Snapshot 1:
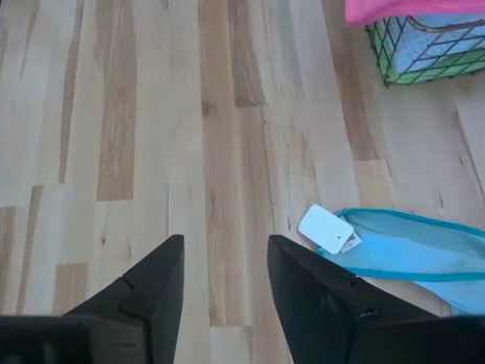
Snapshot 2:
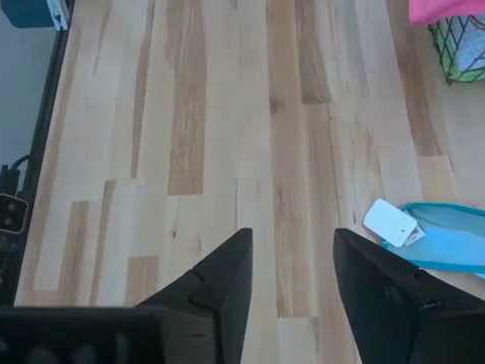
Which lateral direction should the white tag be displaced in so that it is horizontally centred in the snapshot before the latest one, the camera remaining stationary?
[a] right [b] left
[b] left
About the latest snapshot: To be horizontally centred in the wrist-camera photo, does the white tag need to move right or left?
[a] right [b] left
[b] left
